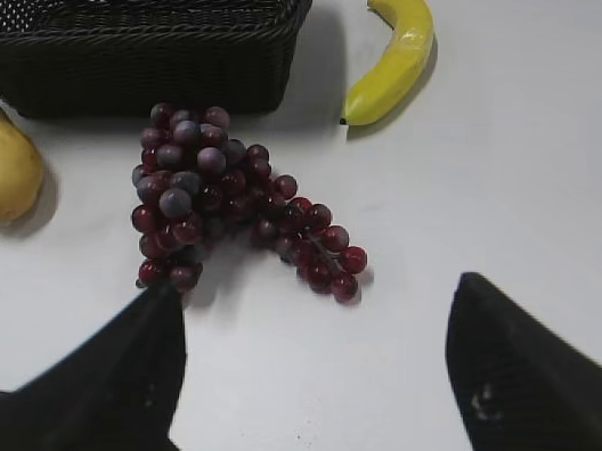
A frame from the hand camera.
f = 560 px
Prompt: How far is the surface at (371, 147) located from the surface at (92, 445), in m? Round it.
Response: 0.39 m

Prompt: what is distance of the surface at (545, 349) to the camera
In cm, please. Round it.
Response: 9 cm

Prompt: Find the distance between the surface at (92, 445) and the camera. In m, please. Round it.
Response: 0.08 m

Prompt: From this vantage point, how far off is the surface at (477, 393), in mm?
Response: 104 mm

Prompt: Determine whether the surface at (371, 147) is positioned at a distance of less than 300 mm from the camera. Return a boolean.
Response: False

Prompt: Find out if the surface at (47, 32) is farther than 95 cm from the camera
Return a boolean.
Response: False

